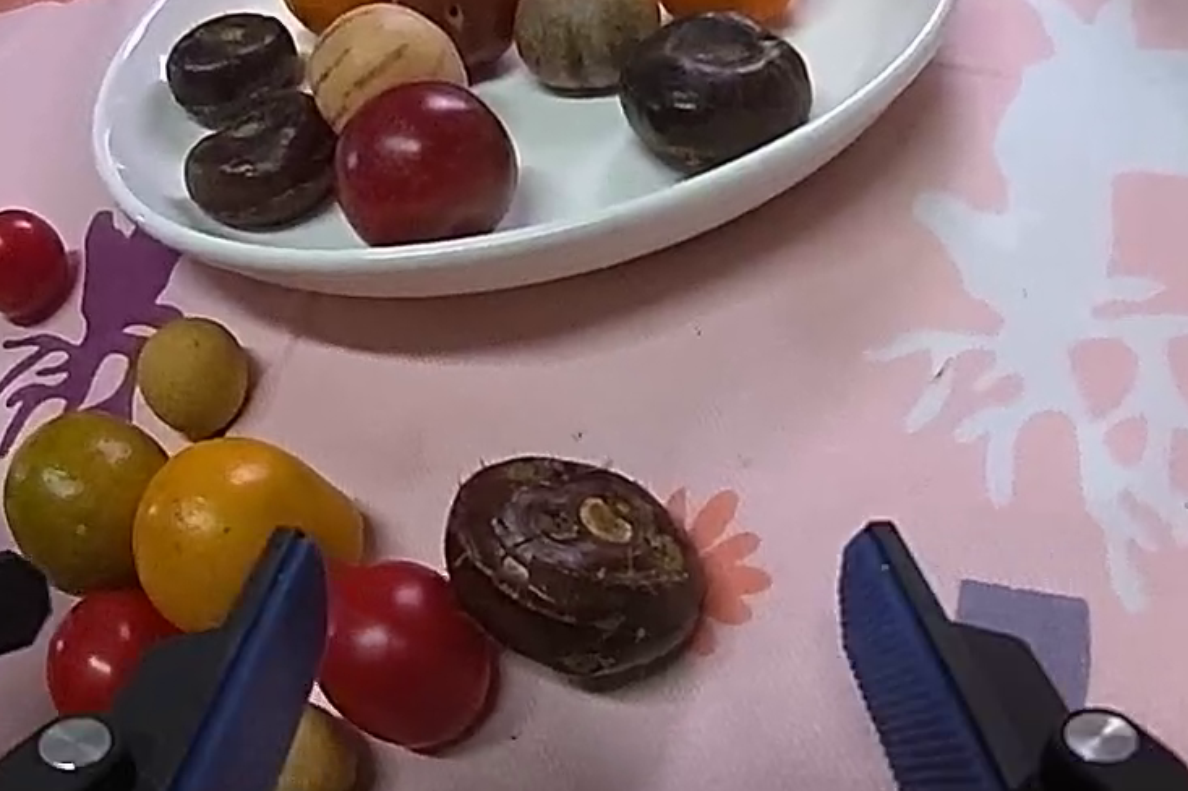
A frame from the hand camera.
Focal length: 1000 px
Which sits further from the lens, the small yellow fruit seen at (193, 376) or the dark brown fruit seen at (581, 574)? small yellow fruit
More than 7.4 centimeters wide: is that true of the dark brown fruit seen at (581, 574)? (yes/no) No
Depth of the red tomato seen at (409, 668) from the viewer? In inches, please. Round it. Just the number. 6
